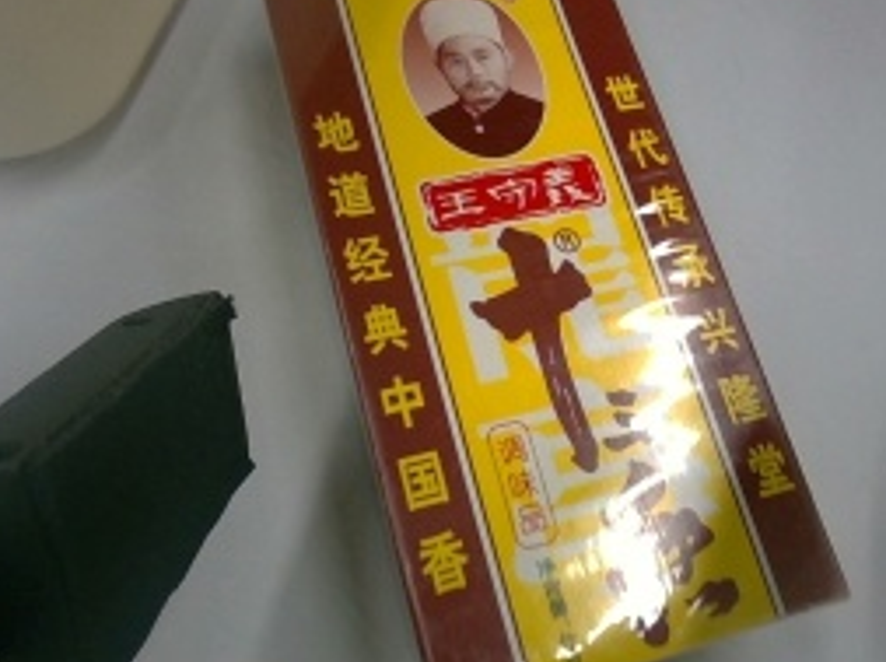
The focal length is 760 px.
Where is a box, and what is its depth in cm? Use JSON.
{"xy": [607, 527], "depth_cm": 10.3}
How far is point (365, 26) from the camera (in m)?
0.12
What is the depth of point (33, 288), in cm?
12.3
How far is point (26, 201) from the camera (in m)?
0.13
